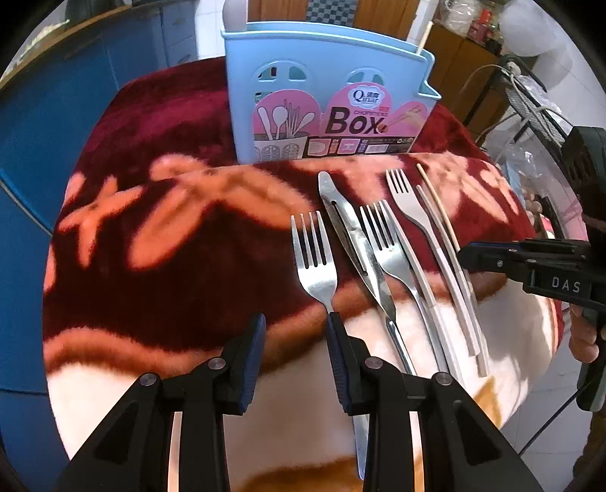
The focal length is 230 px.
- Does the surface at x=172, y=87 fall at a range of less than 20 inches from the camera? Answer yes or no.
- yes
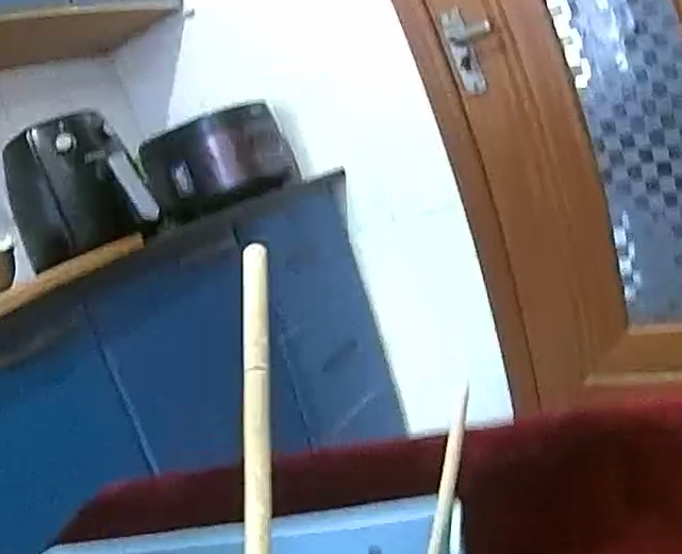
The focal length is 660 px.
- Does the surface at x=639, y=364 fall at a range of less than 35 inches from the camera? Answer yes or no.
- no
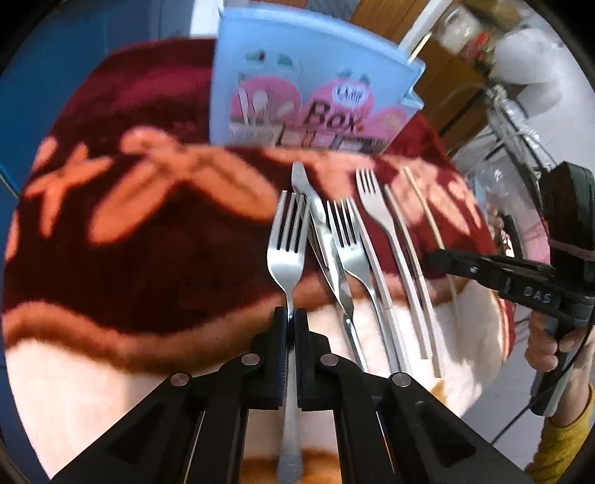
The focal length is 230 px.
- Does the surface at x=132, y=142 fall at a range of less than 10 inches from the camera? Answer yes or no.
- yes
